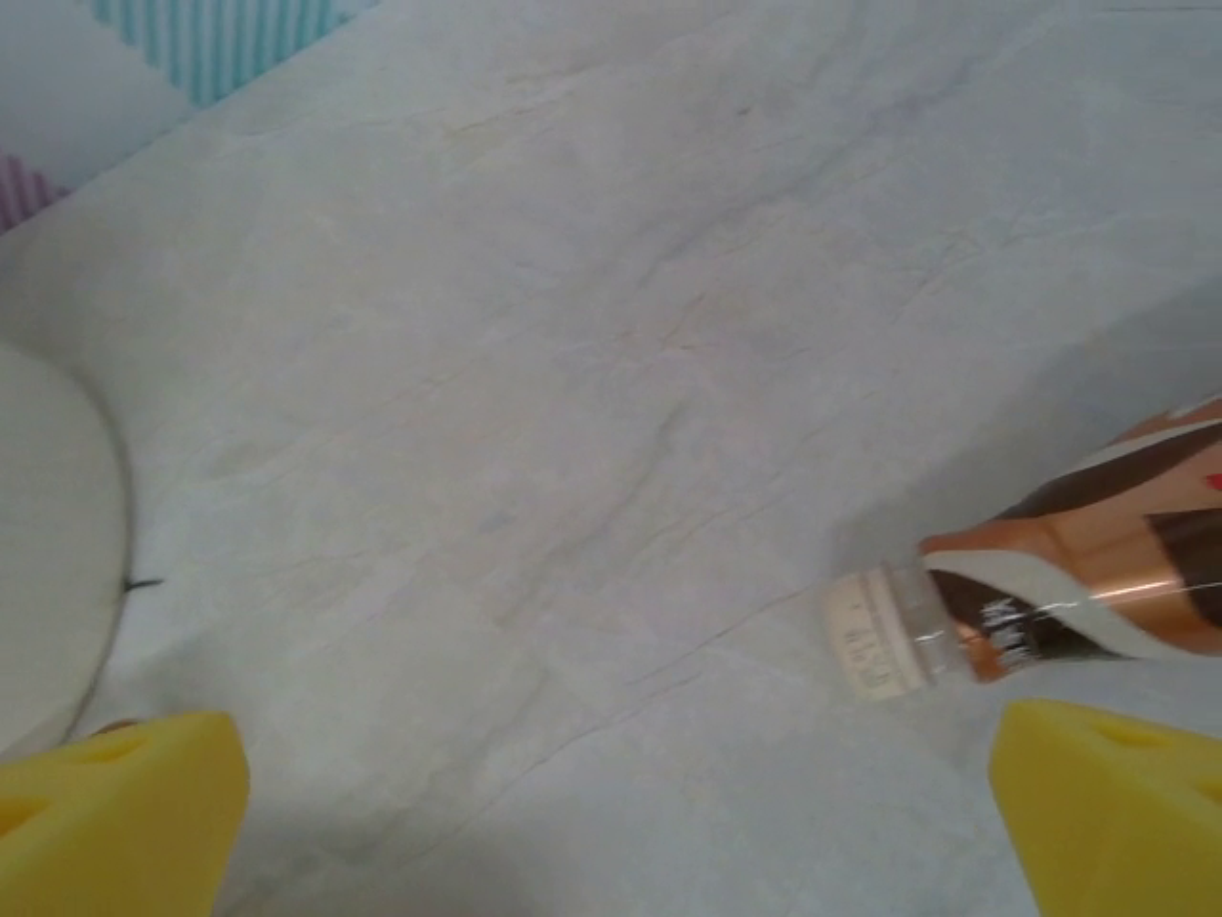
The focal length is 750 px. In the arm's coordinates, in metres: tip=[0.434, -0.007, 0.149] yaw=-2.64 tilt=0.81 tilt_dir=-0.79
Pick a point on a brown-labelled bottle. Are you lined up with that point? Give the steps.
Brown-labelled bottle: at (1100, 568)
Going straight down, the gripper lands at: (742, 720)
Offset right in the picture ≈ 0.085 m
Offset up in the picture ≈ 0.032 m
Picture right, in the arm's axes = (cos(yaw), sin(yaw)) = (cos(-2.64), sin(-2.64)) = (-0.877, -0.481)
Picture up, in the arm's axes = (-sin(yaw), cos(yaw)) = (0.481, -0.877)
Move = offset right × picture right + offset up × picture up = 0.085 × (-0.877, -0.481) + 0.032 × (0.481, -0.877) = (-0.059, -0.069) m
New position = tip + move = (0.434, -0.007) + (-0.059, -0.069) = (0.375, -0.076) m
Distance to move = √((-0.059)² + (-0.069)²) = 0.091 m
Lined up (within 0.02 m)? 0.091 ≥ 0.02, so no
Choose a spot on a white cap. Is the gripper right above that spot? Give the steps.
White cap: at (871, 640)
Going straight down, the gripper lands at: (742, 720)
Offset right in the picture ≈ 0.036 m
Offset up in the picture ≈ 0.019 m
Picture right, in the arm's axes = (cos(yaw), sin(yaw)) = (cos(-2.64), sin(-2.64)) = (-0.877, -0.481)
Picture up, in the arm's axes = (-sin(yaw), cos(yaw)) = (0.481, -0.877)
Move = offset right × picture right + offset up × picture up = 0.036 × (-0.877, -0.481) + 0.019 × (0.481, -0.877) = (-0.022, -0.034) m
New position = tip + move = (0.434, -0.007) + (-0.022, -0.034) = (0.412, -0.041) m
Distance to move = √((-0.022)² + (-0.034)²) = 0.040 m
Lined up (within 0.02 m)? 0.040 ≥ 0.02, so no
